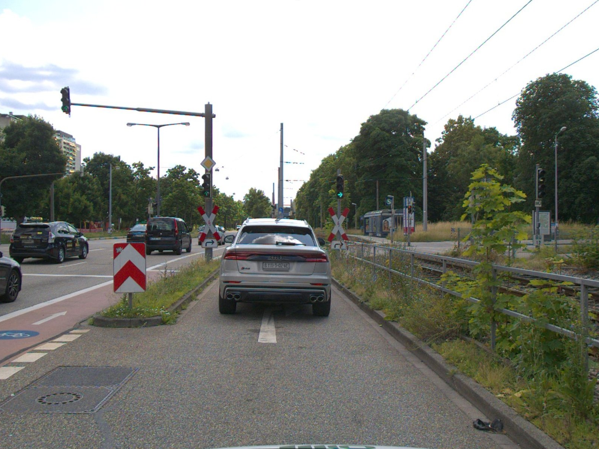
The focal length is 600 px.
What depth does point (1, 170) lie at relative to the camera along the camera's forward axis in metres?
56.3

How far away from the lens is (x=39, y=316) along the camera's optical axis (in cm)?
989

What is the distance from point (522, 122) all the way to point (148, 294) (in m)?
68.6

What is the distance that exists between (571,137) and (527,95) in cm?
743

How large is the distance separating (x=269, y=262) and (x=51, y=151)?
55324 mm

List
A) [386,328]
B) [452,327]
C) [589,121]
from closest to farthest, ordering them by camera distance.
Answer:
[452,327] < [386,328] < [589,121]

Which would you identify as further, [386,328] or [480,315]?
[386,328]

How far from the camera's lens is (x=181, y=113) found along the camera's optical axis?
22.0 m

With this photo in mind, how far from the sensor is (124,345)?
758 cm

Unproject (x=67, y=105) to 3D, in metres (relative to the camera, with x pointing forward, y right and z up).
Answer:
(21.52, -8.29, 4.04)

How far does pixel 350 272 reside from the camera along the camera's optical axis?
15.0 m

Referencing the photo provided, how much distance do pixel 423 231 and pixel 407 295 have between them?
43861 millimetres

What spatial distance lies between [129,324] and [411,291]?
14.4 feet

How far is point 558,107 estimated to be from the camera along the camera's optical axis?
67.8 m

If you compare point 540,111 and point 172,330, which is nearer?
point 172,330

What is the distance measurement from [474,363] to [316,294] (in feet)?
13.4

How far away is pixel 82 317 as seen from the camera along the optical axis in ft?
32.6

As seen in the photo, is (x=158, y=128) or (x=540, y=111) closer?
(x=158, y=128)

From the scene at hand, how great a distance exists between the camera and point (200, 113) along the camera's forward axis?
21878mm

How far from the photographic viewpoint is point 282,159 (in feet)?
188

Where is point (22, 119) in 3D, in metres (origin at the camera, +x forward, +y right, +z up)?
(62.02, -28.55, 10.30)

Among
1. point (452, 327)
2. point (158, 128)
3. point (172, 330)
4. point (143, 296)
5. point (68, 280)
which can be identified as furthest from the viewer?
point (158, 128)

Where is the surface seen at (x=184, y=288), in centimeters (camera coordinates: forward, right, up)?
(1282, -245, -130)
